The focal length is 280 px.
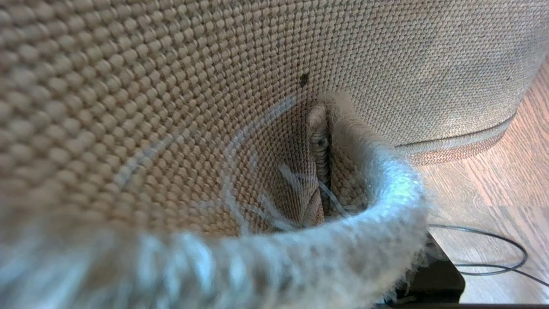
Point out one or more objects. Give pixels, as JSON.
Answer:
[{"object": "thin black cable", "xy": [526, 254]}]

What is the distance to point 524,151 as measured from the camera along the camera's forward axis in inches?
15.62

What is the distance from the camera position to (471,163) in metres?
0.468

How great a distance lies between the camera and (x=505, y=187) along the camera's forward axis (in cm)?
47.4

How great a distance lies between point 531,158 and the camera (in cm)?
40.2

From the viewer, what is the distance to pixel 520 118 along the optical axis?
14.09 inches

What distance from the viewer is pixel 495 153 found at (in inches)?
16.71

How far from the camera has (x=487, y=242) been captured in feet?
1.923

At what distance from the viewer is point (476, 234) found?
588 millimetres
